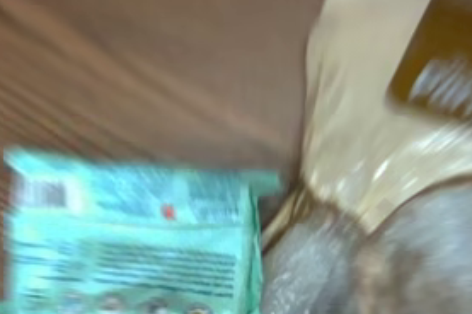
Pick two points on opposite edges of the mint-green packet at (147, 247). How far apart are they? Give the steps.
Actual size ≈ 11.3 cm
Opposite edges: (7, 235), (260, 258)
Size in pixels = √((260 − 7)² + (258 − 235)²) = 254 px
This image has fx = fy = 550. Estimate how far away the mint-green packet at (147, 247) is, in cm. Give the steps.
Distance from the camera = focal length × actual size / size in pixels = 550 × 11.3 / 254 = 24.5 cm
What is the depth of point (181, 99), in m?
0.259
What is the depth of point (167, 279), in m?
0.233
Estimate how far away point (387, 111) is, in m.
0.215
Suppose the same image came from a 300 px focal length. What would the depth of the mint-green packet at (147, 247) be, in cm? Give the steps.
Distance from the camera = focal length × actual size / size in pixels = 300 × 11.3 / 254 = 13.3 cm
